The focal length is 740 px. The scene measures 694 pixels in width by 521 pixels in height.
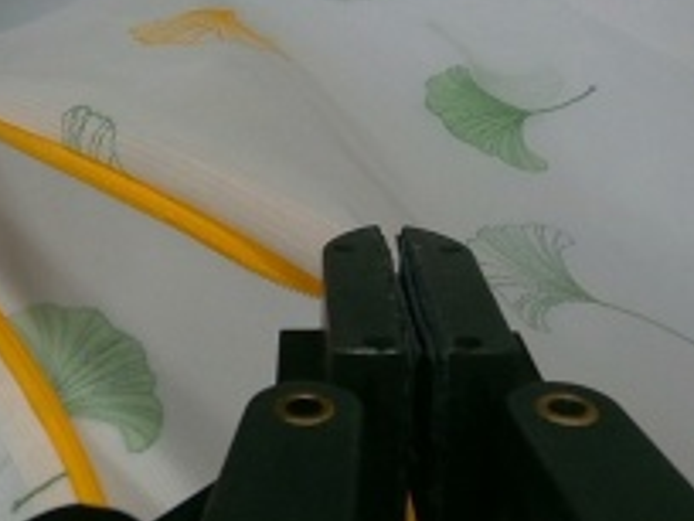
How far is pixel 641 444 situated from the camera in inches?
2.64

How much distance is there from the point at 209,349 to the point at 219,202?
0.135 ft

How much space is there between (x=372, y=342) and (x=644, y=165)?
0.174 meters

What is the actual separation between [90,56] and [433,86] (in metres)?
0.117

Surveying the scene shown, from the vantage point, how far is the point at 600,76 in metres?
0.251

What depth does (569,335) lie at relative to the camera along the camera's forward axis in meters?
0.190

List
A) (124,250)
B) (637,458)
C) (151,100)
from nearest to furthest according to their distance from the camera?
(637,458) < (124,250) < (151,100)

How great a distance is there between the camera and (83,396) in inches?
6.82

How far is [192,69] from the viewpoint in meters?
0.244

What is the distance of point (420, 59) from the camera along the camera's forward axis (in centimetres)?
25.2

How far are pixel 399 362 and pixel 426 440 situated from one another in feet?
0.033

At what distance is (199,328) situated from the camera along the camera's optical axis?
0.186m

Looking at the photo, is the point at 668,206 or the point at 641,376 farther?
the point at 668,206

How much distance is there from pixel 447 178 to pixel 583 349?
6.4 cm

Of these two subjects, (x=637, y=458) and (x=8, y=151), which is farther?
(x=8, y=151)

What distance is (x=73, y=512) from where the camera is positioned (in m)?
0.061

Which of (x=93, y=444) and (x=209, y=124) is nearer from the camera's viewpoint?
(x=93, y=444)

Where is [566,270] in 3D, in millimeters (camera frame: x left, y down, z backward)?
(-59, 3, -202)

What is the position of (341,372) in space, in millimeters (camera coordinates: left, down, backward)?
(1, 12, -79)

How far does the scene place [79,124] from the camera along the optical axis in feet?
0.726

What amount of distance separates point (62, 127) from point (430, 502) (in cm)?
18.1

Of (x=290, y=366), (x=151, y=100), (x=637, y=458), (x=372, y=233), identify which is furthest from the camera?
(x=151, y=100)

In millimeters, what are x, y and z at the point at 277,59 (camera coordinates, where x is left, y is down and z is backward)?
(24, -68, -249)
